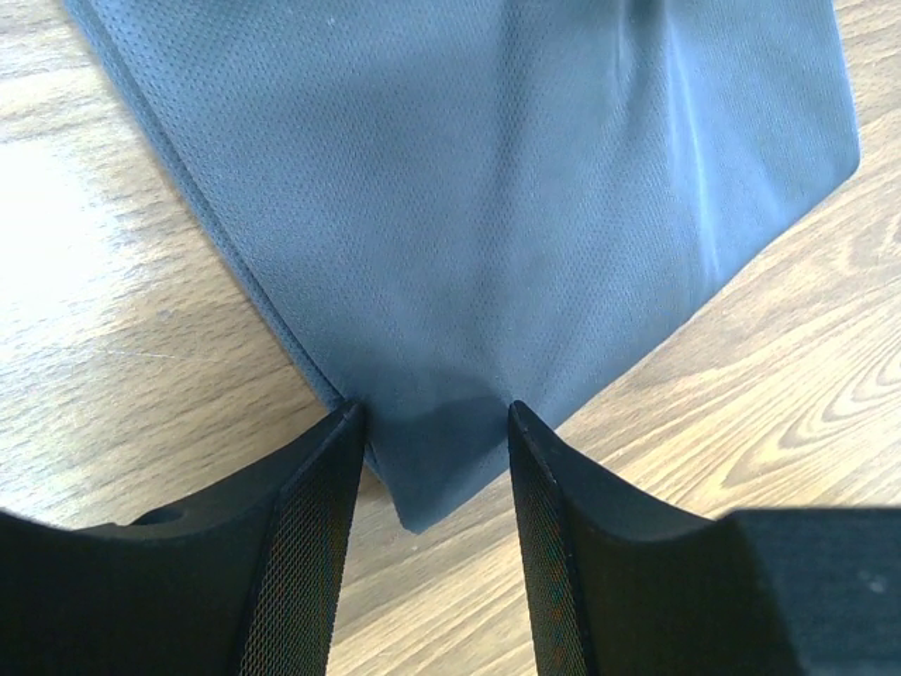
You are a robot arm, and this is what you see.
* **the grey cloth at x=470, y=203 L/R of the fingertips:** right
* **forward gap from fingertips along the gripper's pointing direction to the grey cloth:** 4.2 cm
